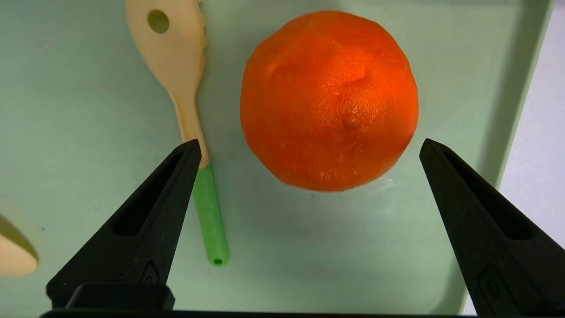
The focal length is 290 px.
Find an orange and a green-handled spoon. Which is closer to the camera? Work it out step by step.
Orange: pixel (328, 103), depth ≈ 9.0 cm
Green-handled spoon: pixel (165, 21), depth ≈ 13.3 cm
Comparison: 9.0 < 13.3
Answer: orange
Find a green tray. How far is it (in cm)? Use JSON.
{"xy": [346, 252], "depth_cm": 19.8}
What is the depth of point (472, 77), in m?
0.159
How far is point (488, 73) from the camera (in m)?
0.159
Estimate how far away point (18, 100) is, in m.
0.164
